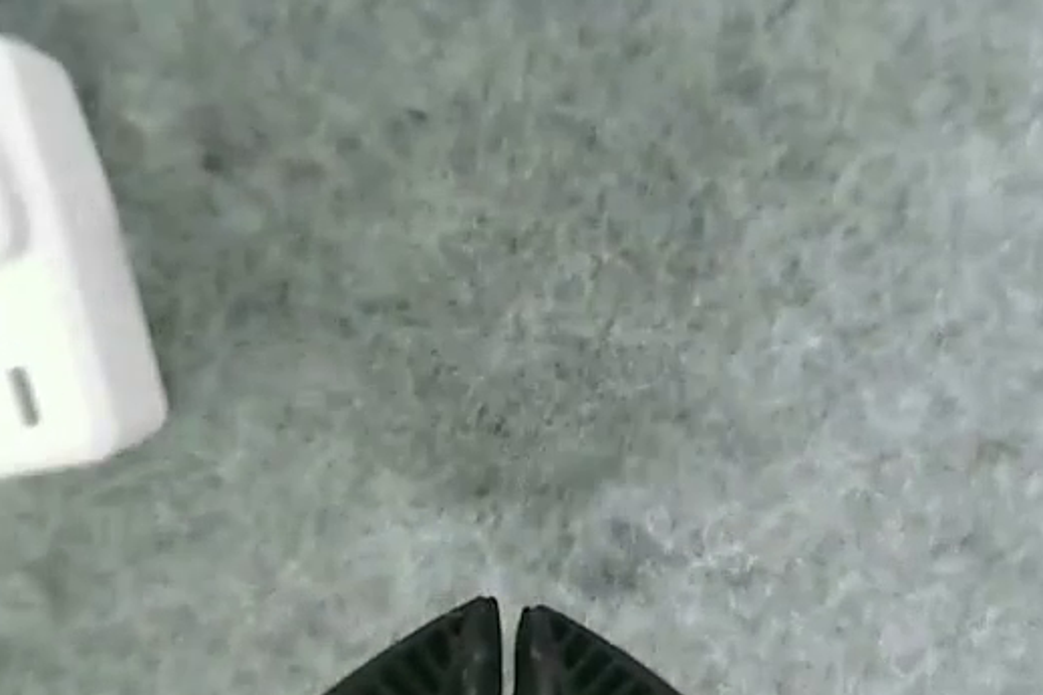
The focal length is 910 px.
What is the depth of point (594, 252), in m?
0.14
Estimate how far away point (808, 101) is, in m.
0.14
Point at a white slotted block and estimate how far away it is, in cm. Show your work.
Location: (9, 301)
Edge pixels: (42, 53), (42, 470)
Size in pixels = 470 - 53 = 417 px
Real size ≈ 5.6 cm
Depth = focal length × real size / size in pixels = 910 × 5.6 / 417 = 12.2 cm
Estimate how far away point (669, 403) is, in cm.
15.2
